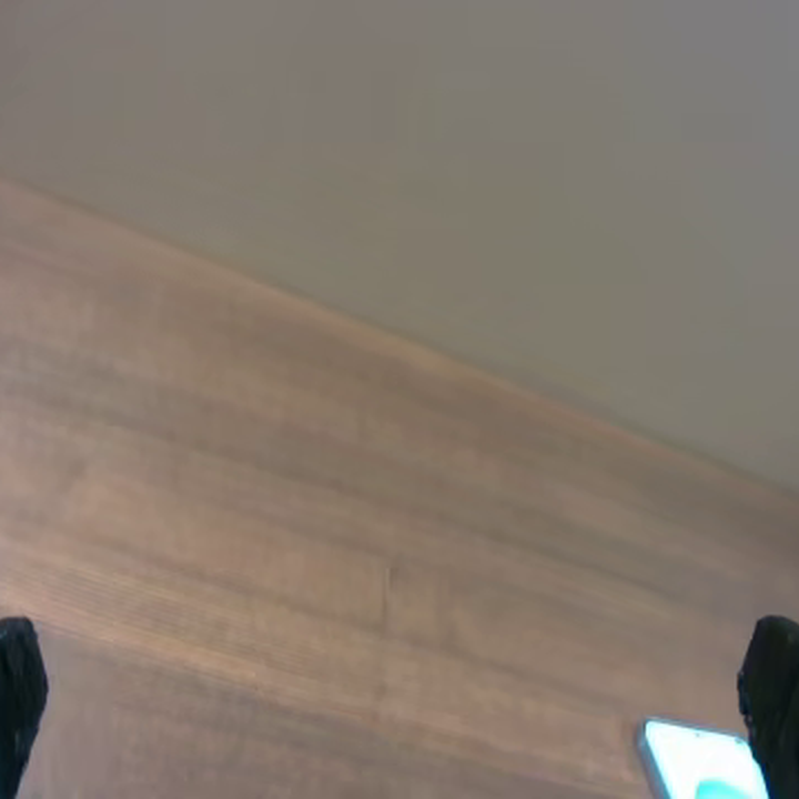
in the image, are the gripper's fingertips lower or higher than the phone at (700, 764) In the image, the gripper's fingertips appear higher than the phone at (700, 764).
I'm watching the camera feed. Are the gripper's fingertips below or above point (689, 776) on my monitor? The gripper's fingertips appear above point (689, 776) in the shot.
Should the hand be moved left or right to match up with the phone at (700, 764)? Right.
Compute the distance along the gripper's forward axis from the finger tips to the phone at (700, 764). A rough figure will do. Roughly 17 centimetres ahead of the tips.
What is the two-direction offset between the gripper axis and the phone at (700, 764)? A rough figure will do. Move 15 centimetres to the right and 24 centimetres down.
